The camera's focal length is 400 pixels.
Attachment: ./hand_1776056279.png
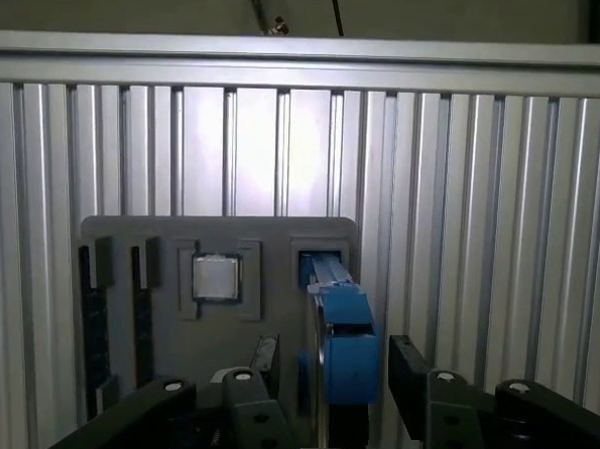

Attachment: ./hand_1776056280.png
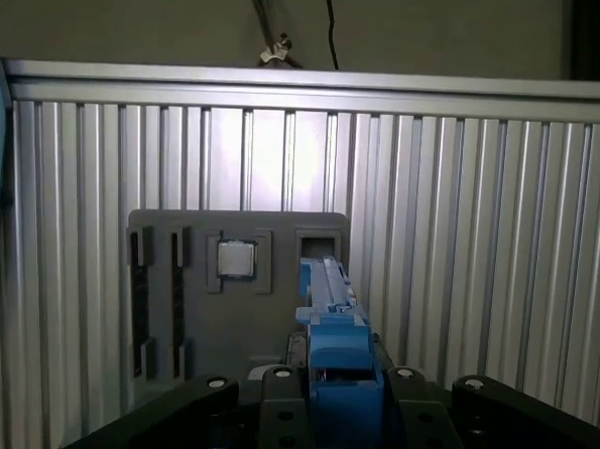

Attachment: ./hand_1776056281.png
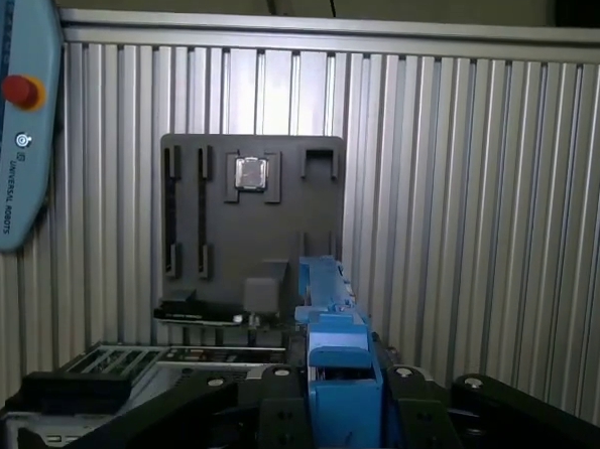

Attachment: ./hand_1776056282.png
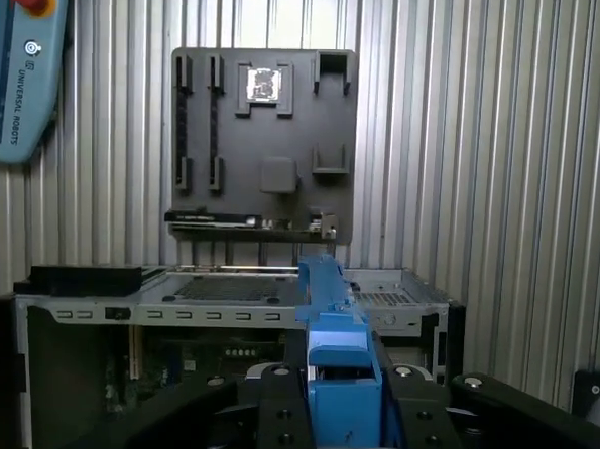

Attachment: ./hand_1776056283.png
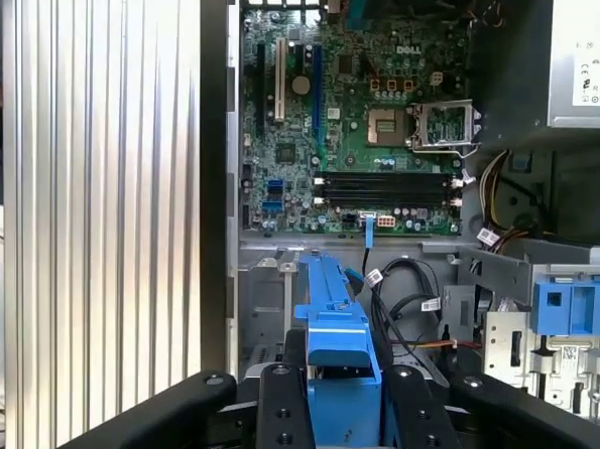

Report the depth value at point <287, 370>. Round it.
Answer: 5 inches
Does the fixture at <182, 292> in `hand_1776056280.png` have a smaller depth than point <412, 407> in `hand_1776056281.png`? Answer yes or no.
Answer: no
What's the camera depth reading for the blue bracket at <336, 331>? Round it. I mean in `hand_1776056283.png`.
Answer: 5 inches
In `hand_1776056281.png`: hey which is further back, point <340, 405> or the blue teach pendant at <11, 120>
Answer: the blue teach pendant at <11, 120>
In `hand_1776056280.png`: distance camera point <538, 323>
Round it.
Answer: 15 inches
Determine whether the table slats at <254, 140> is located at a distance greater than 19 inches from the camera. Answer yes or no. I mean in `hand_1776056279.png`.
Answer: no
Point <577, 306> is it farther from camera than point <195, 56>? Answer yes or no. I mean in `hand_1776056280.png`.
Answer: no
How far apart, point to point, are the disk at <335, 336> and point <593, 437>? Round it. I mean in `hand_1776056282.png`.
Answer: 3 inches
